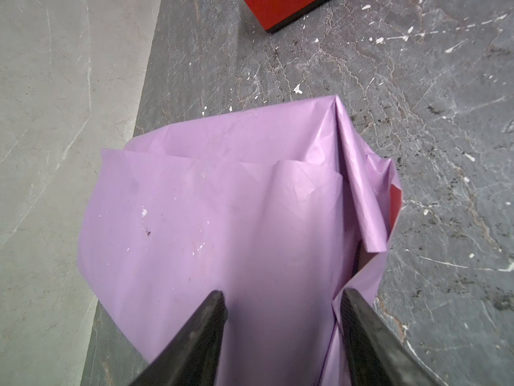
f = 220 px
**Question:** What is the current distance between the fingertips and the lilac paper seen at (x=230, y=214)?
A: 4.6 cm
B: 2.3 cm
**Answer:** A: 4.6 cm

